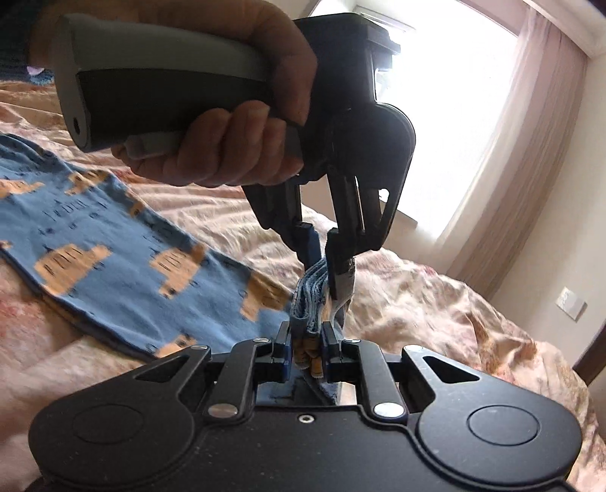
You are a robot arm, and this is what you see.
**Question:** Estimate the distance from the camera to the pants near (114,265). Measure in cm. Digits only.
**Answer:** 20.9

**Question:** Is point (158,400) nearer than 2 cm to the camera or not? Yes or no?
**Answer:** no

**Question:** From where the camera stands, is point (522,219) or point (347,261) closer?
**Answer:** point (347,261)

